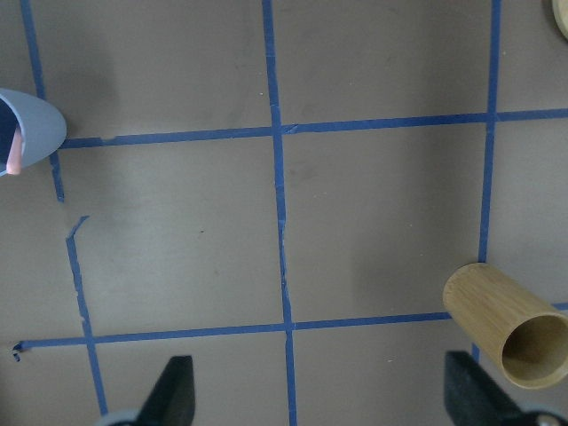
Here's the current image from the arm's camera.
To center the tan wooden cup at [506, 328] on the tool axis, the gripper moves 193 mm to the right and 75 mm down.
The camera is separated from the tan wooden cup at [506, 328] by 383 mm.
